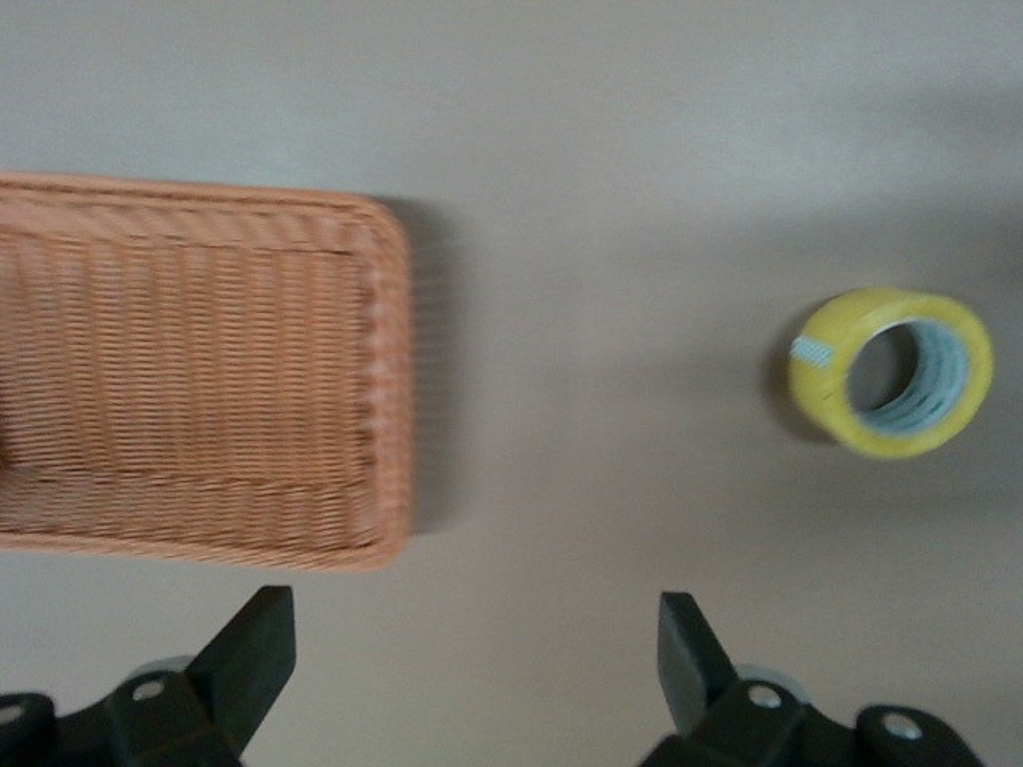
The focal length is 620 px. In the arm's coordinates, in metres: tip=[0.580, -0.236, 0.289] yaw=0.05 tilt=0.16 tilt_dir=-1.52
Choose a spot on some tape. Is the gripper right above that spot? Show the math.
Tape: pixel (947, 390)
Going straight down, the gripper lands at: (501, 380)
Error right in the image ≈ 0.292 m
Error up in the image ≈ -0.003 m
Image right, in the arm's axes = (cos(yaw), sin(yaw)) = (cos(0.05), sin(0.05)) = (0.999, 0.050)
Image up, in the arm's axes = (-sin(yaw), cos(yaw)) = (-0.050, 0.999)
Move = error right * image right + error up * image up = 0.292 * (0.999, 0.050) + (-0.003) * (-0.050, 0.999) = (0.292, 0.012) m
Target = tip + move = (0.580, -0.236) + (0.292, 0.012) = (0.872, -0.224) m
Length of the move = sqrt(0.292^2 + 0.012^2) = 0.292 m
Lined up (within 0.02 m)? 0.292 >= 0.02, so no
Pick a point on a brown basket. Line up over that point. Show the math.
Brown basket: pixel (208, 366)
Going straight down, the gripper lands at: (501, 380)
Error right in the image ≈ -0.208 m
Error up in the image ≈ 0.013 m
Image right, in the arm's axes = (cos(yaw), sin(yaw)) = (cos(0.05), sin(0.05)) = (0.999, 0.050)
Image up, in the arm's axes = (-sin(yaw), cos(yaw)) = (-0.050, 0.999)
Move = error right * image right + error up * image up = -0.208 * (0.999, 0.050) + 0.013 * (-0.050, 0.999) = (-0.208, 0.003) m
Target = tip + move = (0.580, -0.236) + (-0.208, 0.003) = (0.372, -0.233) m
Length of the move = sqrt((-0.208)^2 + 0.003^2) = 0.208 m
Lined up to begin with (within 0.02 m)? 0.208 >= 0.02, so no
